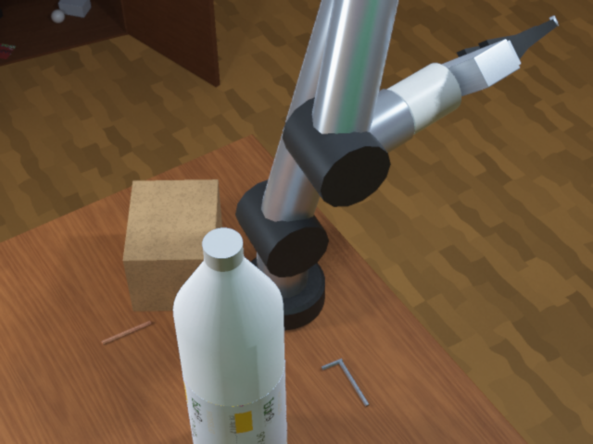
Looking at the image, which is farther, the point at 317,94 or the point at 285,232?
the point at 285,232

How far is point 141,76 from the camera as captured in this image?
8.669 feet

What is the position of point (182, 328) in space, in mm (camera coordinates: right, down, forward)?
(-89, 84, 828)

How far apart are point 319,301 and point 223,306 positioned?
0.316m

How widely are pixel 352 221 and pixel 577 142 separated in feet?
1.930

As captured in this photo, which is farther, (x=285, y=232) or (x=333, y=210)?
(x=333, y=210)

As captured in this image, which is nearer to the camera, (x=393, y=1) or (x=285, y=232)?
(x=393, y=1)

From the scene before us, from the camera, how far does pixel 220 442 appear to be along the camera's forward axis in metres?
0.921

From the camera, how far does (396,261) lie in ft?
7.314

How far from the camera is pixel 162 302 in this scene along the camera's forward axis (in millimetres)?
1124

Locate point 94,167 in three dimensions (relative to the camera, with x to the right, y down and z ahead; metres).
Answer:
(-0.465, -0.125, 2.425)

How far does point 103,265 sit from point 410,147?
138.6cm

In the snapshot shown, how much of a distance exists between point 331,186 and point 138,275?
0.935ft

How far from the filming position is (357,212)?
91.54 inches

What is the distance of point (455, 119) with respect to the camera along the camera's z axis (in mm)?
2525

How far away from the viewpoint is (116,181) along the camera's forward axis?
2394mm

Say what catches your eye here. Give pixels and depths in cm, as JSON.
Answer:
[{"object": "bottle", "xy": [232, 348], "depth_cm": 81.7}]

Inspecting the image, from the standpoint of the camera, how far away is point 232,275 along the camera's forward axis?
2.608 ft
